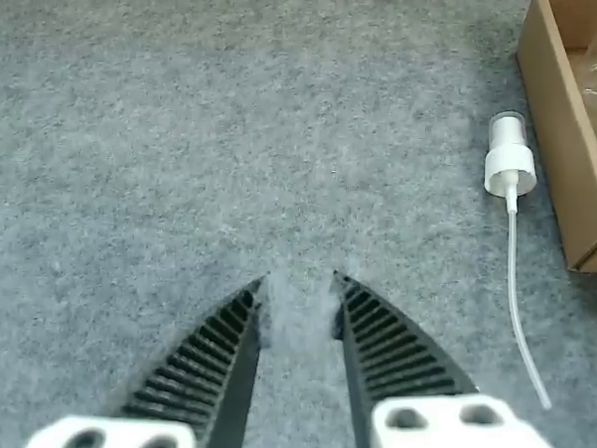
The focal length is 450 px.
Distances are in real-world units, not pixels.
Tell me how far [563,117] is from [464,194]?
0.179 ft

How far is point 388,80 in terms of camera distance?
0.269m

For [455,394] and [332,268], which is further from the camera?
[332,268]

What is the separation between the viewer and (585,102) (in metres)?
0.245

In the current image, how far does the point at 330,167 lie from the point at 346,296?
0.417 feet

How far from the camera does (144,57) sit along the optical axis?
300mm

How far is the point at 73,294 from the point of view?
0.715 feet

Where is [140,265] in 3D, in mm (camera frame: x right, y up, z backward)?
(-78, -21, -222)

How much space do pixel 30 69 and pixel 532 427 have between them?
13.92 inches

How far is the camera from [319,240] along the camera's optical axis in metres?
0.220

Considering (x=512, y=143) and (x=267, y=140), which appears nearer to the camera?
(x=512, y=143)

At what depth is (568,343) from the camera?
18.7cm

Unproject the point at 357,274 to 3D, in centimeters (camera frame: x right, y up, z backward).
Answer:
(2.7, -2.4, -21.0)

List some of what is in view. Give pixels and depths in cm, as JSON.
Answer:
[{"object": "thin dip tube", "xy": [507, 164], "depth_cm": 21.0}]

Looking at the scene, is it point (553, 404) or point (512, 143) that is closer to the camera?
point (553, 404)

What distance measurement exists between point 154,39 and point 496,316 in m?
0.273

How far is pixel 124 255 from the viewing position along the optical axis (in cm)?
22.6

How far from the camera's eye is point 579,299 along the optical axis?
196 mm
